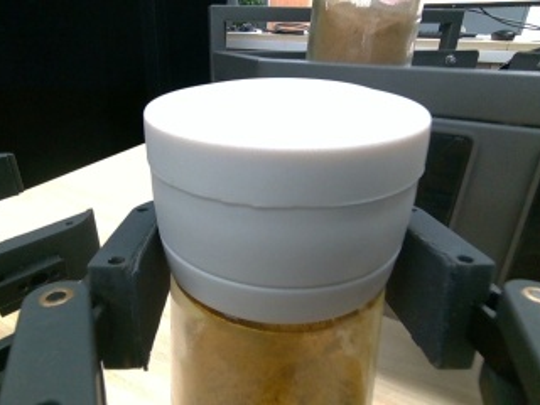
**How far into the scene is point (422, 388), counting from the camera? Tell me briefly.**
Point (422, 388) sits about 18.9 cm away.

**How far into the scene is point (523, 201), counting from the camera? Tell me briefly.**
Point (523, 201) sits about 15.3 cm away.

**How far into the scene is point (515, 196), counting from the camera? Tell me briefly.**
Point (515, 196) sits about 15.3 cm away.

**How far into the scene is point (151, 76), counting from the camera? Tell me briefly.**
Point (151, 76) sits about 152.8 cm away.

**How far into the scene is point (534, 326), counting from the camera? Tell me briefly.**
Point (534, 326) sits about 6.4 cm away.

